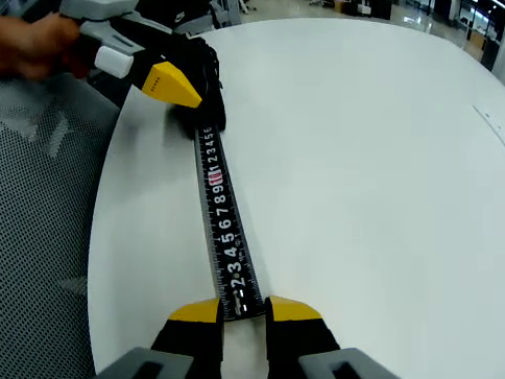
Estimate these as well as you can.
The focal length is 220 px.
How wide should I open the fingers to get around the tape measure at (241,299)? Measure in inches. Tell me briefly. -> For the tape measure at (241,299), the width is 1.0 inches.
